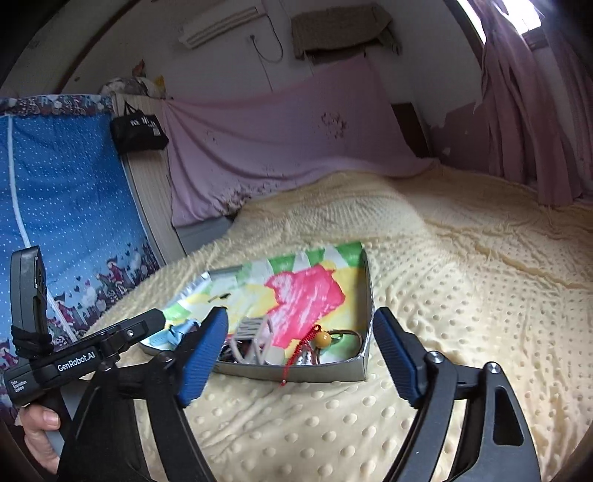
measured depth of the surface at [353, 411]	14.9 cm
the surface at [206, 347] depth	8.6 cm
measured depth of the surface at [382, 267]	35.7 cm
range to the surface at [252, 124]	149.8 cm
measured depth of the surface at [307, 313]	31.0 cm
depth to the surface at [225, 211]	136.5 cm
the surface at [314, 240] depth (from camera)	57.0 cm
